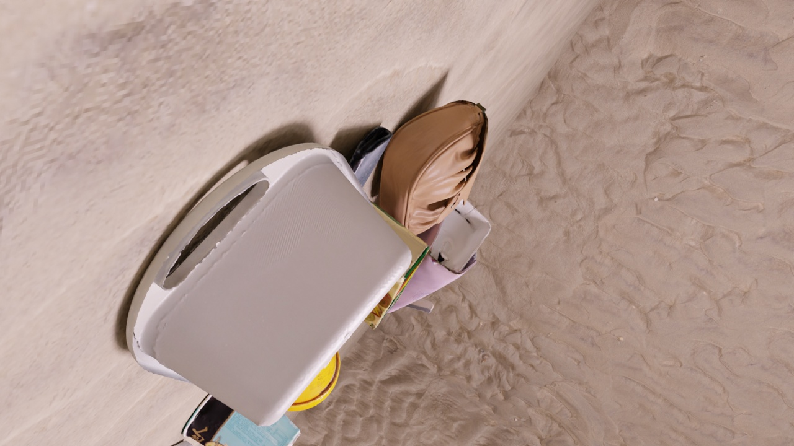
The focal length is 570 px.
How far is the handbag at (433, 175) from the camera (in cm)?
74.5
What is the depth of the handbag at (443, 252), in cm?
91.3
